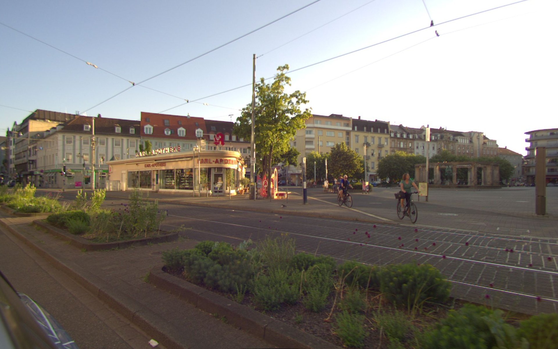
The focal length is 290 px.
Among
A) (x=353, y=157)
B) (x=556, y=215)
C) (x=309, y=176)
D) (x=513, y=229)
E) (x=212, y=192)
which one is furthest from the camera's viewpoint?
(x=309, y=176)

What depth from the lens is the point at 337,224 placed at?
1017cm

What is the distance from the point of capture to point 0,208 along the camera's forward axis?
13.9 metres

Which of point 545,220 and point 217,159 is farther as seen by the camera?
point 217,159

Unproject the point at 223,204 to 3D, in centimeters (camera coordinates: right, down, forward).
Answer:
(-333, 197, 1899)

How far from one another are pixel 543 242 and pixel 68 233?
38.4 feet

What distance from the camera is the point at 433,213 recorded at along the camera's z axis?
1328cm

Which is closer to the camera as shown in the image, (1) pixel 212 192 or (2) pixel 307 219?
(2) pixel 307 219

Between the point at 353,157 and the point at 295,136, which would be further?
the point at 353,157

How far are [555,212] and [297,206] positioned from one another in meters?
11.9

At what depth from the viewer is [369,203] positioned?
20.2 metres

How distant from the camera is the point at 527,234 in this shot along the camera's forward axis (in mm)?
8554

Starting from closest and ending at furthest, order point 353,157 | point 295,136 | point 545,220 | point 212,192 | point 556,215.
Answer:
point 545,220
point 556,215
point 295,136
point 212,192
point 353,157

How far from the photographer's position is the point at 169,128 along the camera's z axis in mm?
70511

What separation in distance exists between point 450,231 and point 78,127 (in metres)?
72.4

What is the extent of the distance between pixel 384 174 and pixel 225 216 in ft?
195

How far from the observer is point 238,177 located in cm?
3503

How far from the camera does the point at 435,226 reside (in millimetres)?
9930

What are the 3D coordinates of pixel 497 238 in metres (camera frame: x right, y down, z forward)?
(5.77, 1.65, 7.52)

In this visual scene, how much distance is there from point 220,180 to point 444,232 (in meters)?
21.3

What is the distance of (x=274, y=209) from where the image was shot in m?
15.7

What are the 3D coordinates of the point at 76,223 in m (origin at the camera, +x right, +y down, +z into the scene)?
(-5.28, 1.30, 7.73)

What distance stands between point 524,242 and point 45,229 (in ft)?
40.3
